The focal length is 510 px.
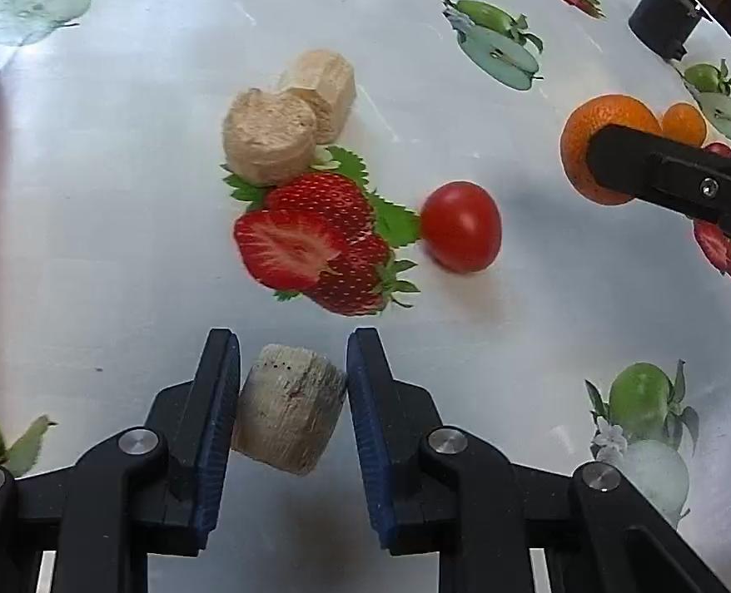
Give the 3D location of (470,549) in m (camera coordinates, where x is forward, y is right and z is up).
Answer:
(0.065, 0.016, -0.036)

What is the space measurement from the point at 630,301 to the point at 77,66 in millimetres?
280

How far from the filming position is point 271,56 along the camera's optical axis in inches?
8.63

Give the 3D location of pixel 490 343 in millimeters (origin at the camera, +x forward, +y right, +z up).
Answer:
(191, 48, -19)

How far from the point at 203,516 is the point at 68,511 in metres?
0.021

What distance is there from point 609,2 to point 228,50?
15.92 inches

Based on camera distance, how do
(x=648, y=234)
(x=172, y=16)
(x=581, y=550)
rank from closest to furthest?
(x=581, y=550) → (x=172, y=16) → (x=648, y=234)

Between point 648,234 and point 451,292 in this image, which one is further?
point 648,234

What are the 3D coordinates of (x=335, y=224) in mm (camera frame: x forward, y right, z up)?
(191, -11, 27)

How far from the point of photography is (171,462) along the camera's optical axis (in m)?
0.077

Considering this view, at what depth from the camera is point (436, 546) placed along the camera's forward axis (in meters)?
0.079

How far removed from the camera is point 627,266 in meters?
0.237

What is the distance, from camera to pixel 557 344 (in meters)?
0.202

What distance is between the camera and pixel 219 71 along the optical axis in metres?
0.206

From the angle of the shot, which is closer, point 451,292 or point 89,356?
point 89,356

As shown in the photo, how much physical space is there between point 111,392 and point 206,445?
7.4cm

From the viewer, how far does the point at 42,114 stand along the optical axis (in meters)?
0.168

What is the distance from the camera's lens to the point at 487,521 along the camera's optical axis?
70mm

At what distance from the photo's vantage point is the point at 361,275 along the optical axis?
7.30 inches

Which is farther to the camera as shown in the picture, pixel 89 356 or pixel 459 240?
pixel 459 240

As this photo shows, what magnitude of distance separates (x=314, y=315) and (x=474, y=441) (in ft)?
0.312

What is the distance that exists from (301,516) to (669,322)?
200 millimetres

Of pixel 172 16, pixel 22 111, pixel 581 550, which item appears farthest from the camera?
pixel 172 16
